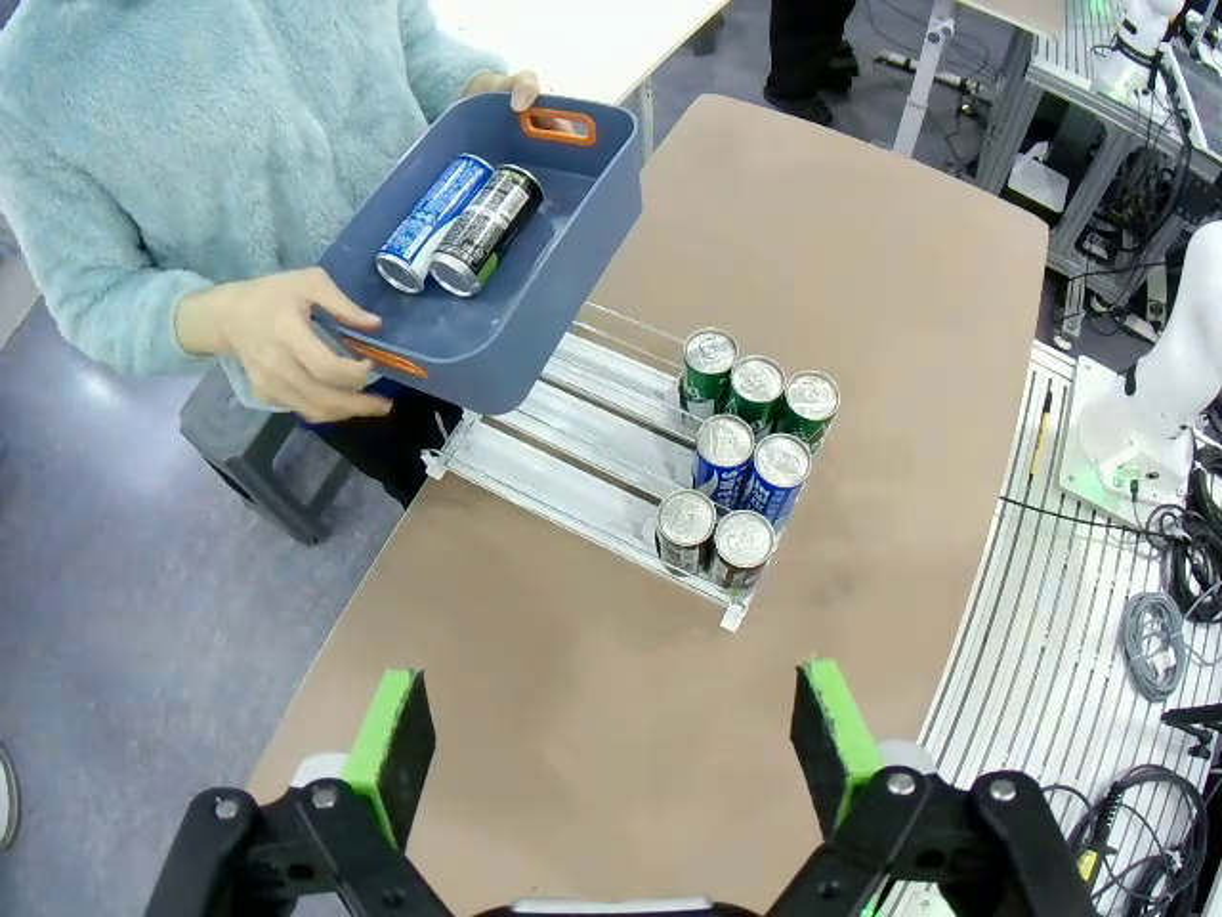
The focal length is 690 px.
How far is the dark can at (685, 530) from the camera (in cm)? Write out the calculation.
Real size ≈ 4.8 cm
Opposite edges: (657, 525), (711, 536)
Apparent size = √((711 - 657)² + (536 - 525)²) = 55 px
Depth = focal length × real size / apparent size = 690 × 4.8 / 55 = 60.2 cm
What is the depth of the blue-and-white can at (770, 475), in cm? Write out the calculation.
Real size ≈ 4.7 cm
Opposite edges: (753, 468), (801, 490)
Apparent size = √((801 - 753)² + (490 - 468)²) = 53 px
Depth = focal length × real size / apparent size = 690 × 4.7 / 53 = 61.2 cm
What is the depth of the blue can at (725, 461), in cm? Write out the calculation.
Real size ≈ 4.7 cm
Opposite edges: (696, 457), (749, 465)
Apparent size = √((749 - 696)² + (465 - 457)²) = 54 px
Depth = focal length × real size / apparent size = 690 × 4.7 / 54 = 60.1 cm
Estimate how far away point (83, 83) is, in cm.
36.5
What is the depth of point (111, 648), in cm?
158.3
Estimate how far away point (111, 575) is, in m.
1.68
